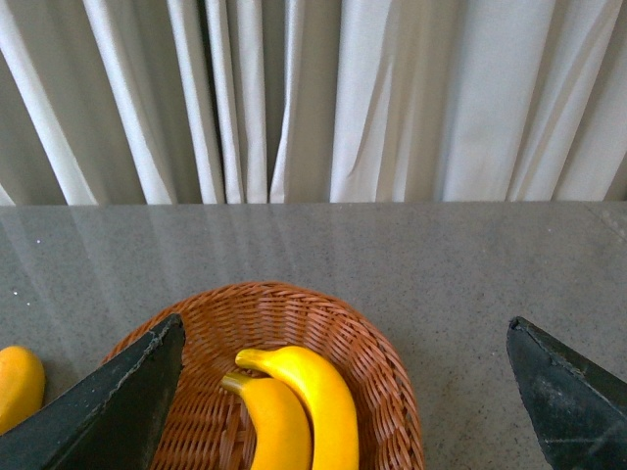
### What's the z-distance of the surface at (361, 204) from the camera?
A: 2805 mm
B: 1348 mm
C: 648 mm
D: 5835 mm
C

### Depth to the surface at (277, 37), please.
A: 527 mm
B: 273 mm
A

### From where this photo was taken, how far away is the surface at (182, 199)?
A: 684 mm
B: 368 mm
A

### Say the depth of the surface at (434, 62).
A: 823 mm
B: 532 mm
B

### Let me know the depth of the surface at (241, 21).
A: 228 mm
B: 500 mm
B

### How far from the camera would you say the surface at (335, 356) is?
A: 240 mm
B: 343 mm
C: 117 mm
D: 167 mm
B

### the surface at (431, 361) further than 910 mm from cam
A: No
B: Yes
A

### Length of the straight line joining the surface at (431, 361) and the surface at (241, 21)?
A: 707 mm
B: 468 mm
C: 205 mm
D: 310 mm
B

